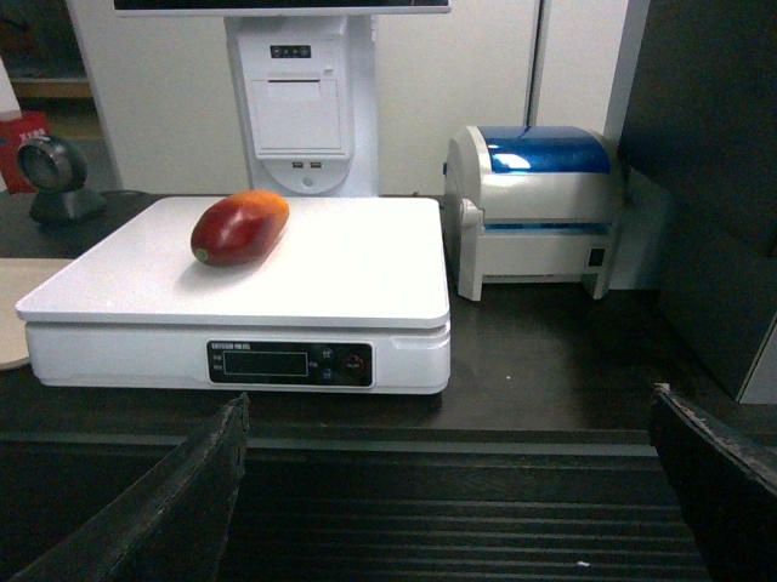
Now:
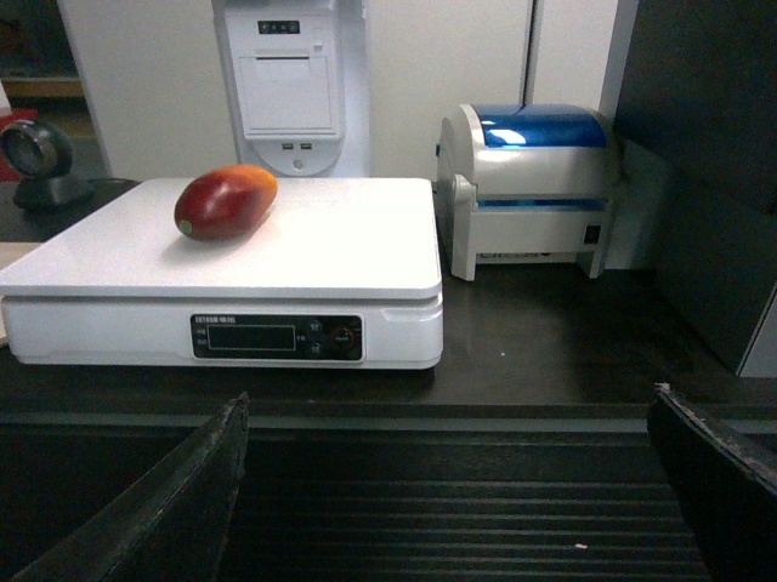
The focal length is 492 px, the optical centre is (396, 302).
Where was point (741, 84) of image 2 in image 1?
[740, 127]
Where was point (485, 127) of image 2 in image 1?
[491, 152]
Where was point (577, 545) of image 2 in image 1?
[579, 562]
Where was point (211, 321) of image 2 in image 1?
[227, 348]
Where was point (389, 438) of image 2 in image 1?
[397, 460]
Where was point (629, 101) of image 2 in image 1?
[633, 129]
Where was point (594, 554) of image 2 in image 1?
[595, 571]
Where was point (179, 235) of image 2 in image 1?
[194, 261]
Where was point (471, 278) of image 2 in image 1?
[477, 298]
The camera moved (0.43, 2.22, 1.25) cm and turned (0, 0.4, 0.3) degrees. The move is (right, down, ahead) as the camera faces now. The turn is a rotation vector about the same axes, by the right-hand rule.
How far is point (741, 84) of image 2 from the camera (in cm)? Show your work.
In image 1: (740, 127)
Lens distortion: small
Corrected for the turn = (740, 127) rotated by (0, -0.4, -0.3) degrees = (734, 126)
Disparity in y = 126 - 84 = 42 px
Pixels from centre = 126 - 302 = -176 px
Depth = (focal length * move down - pixels from centre * move ahead) / disparity = (492 * 2.22 - (-176) * 1.25) / 42 = (1092.24 - (-220)) / 42 = 1312.24 / 42 = 31.2 cm
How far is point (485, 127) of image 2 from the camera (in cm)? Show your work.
In image 1: (491, 152)
Lens distortion: small
Corrected for the turn = (491, 152) rotated by (0, -0.4, -0.3) degrees = (487, 152)
Disparity in y = 152 - 127 = 25 px
Pixels from centre = 152 - 302 = -150 px
Depth = (focal length * move down - pixels from centre * move ahead) / disparity = (492 * 2.22 - (-150) * 1.25) / 25 = (1092.24 - (-187.5)) / 25 = 1279.74 / 25 = 51.2 cm
